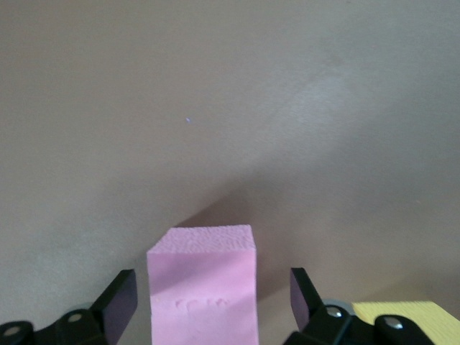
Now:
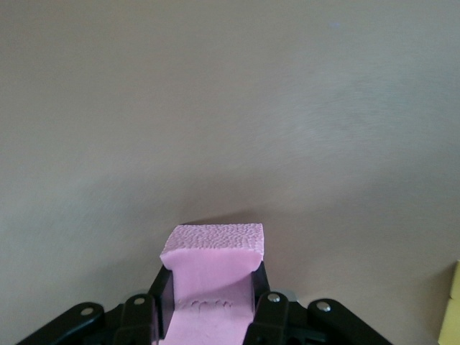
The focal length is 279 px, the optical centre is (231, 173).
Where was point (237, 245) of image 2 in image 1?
moved
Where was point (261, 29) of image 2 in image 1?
[124, 139]
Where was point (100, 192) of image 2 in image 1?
[15, 319]
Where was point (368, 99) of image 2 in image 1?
[235, 180]
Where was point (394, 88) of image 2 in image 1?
[256, 165]
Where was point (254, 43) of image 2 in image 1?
[120, 153]
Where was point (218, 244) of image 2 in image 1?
moved
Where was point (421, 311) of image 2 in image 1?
out of view
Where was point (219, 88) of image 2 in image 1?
[100, 200]
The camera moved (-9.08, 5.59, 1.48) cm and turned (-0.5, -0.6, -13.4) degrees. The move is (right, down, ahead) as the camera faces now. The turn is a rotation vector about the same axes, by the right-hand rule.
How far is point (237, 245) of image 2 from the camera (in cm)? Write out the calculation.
In image 1: it moved, so can't triangulate
Depth ≈ 14.1 cm
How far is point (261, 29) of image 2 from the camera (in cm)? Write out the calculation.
In image 1: (124, 139)
Lens distortion: small
Without the rotation = (124, 139) rotated by (0.5, 0.6, 13.4) degrees = (138, 113)
Parallax in x = 138 - 261 = -123 px
Pixels from centre = 138 - 231 = -93 px
Depth = (focal length × move right - pixels from centre × move ahead) / parallax = (279 × (-9.08) - (-93) × 1.48) / (-123) = (-2533.32 - (-137.64)) / (-123) = -2395.68 / (-123) = 19.5 cm
